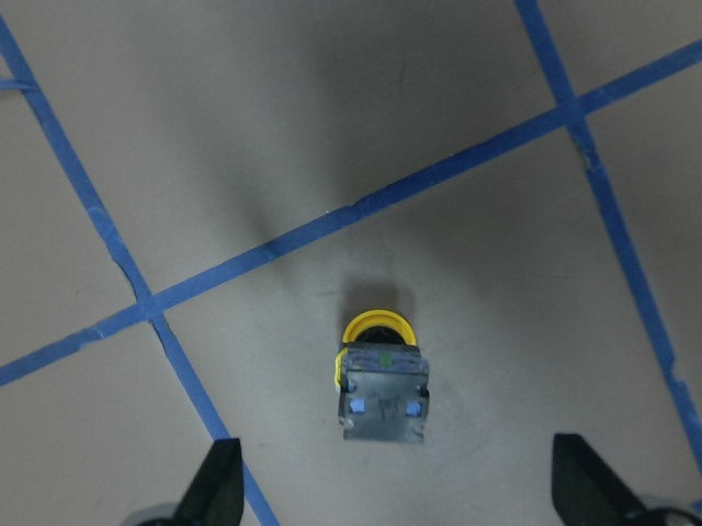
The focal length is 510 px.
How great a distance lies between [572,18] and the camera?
0.246 m

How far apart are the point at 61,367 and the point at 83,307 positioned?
3.8 centimetres

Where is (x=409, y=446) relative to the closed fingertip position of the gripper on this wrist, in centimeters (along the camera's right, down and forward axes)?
(1.9, 4.5, 12.7)

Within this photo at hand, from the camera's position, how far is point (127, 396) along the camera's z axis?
0.282m

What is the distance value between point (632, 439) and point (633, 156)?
0.157 metres

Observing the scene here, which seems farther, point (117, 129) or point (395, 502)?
point (395, 502)

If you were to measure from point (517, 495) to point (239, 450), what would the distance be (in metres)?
0.211

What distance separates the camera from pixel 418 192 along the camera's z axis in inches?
10.28

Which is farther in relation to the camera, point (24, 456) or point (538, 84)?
point (24, 456)

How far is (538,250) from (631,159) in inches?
2.54

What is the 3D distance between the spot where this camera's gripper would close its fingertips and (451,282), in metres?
0.126

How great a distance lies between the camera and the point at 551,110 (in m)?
0.254

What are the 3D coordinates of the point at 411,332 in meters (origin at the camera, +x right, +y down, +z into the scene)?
(0.031, 0.036, 0.270)

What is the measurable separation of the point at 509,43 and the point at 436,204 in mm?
85

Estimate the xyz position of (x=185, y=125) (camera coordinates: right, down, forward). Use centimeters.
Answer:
(-8.5, -7.0, 25.6)

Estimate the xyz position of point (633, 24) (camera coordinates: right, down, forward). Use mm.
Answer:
(136, -117, 247)

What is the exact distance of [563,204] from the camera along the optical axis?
262 mm

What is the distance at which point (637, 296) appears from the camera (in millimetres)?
270

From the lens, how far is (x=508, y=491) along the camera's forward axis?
291 mm

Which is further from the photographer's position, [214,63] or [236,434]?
[236,434]

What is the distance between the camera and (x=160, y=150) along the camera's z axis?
25.8 centimetres

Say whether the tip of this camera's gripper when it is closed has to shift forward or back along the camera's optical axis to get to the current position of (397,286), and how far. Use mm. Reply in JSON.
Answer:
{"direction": "forward", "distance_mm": 110}

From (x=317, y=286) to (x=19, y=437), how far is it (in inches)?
7.55

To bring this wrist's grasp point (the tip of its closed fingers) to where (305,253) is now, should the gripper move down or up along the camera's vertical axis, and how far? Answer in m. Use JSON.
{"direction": "up", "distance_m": 0.063}

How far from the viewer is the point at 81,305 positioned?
0.895ft
